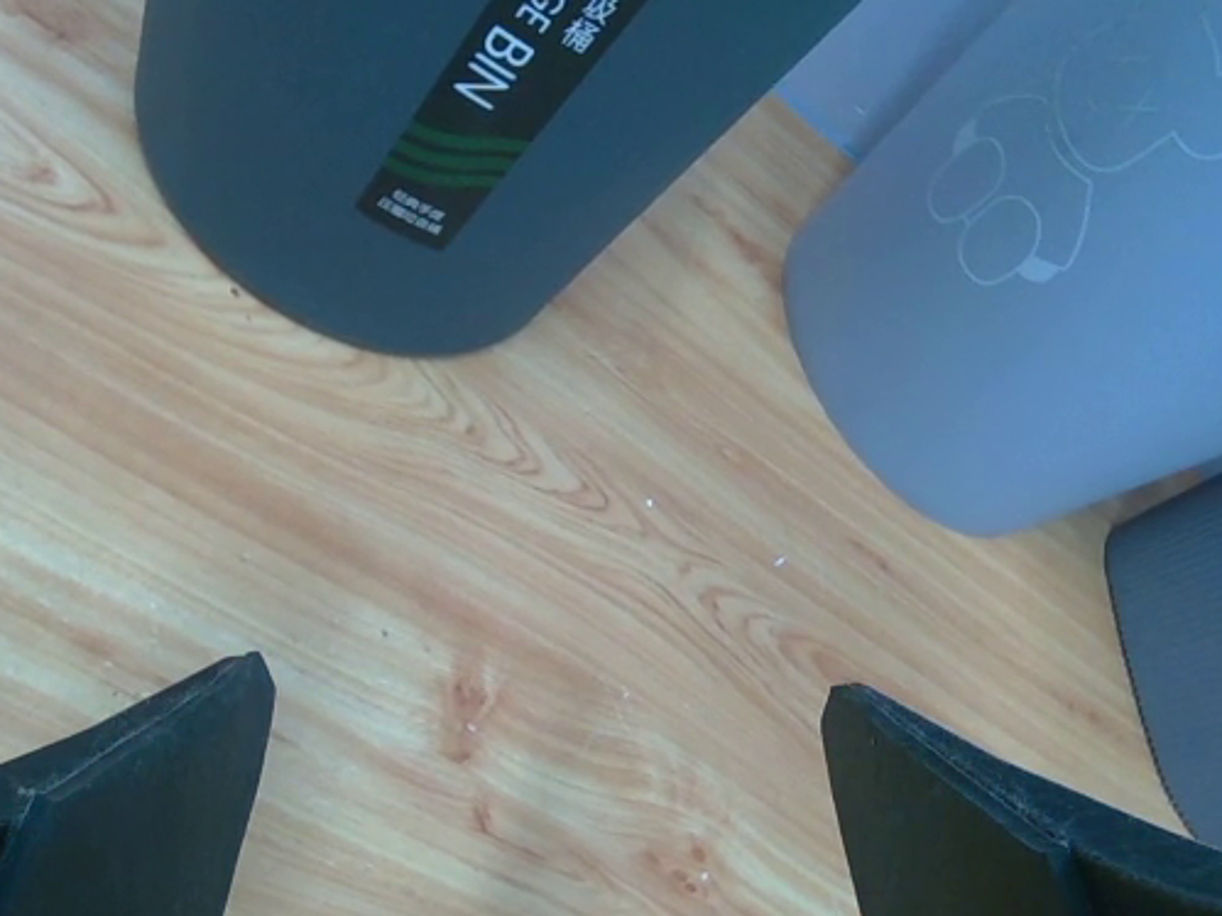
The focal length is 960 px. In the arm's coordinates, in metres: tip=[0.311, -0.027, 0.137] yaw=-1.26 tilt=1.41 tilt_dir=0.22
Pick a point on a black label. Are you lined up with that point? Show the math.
Black label: at (542, 30)
Going straight down, the gripper lands at: (294, 852)
Error right in the image ~ -0.014 m, ignoring height (the point only appears right of the landing spot because of the viewpoint)
Error up in the image ~ 0.143 m
Image right, in the arm's axes = (cos(yaw), sin(yaw)) = (cos(-1.26), sin(-1.26)) = (0.306, -0.952)
Image up, in the arm's axes = (-sin(yaw), cos(yaw)) = (0.952, 0.306)
Move = error right * image right + error up * image up = -0.014 * (0.306, -0.952) + 0.143 * (0.952, 0.306) = (0.132, 0.057) m
Goal = tip + move = (0.311, -0.027) + (0.132, 0.057) = (0.443, 0.030) m
Length of the move = sqrt(0.132**2 + 0.057**2) = 0.144 m
Lined up (within 0.02 m)? 0.144 >= 0.02, so no
